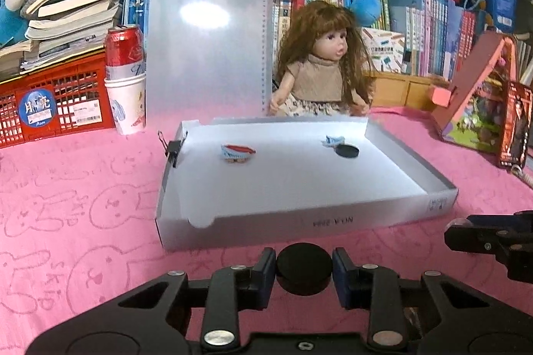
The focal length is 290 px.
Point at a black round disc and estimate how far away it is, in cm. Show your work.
Location: (344, 150)
Opposite edges: (335, 149), (358, 152)
Size in the image = √((358 - 335)² + (152 - 149)²) = 23 px
True size ≈ 3.5 cm
Distance = focal length × true size / size in the image = 290 × 3.5 / 23 = 44.1 cm
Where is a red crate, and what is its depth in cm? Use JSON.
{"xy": [75, 82], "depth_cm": 37.6}
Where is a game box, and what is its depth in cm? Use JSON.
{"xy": [246, 181], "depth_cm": 32.0}
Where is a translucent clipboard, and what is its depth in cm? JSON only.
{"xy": [209, 42], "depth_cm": 43.1}
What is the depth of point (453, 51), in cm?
66.2
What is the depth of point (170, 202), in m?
0.25
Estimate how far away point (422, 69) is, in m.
0.64
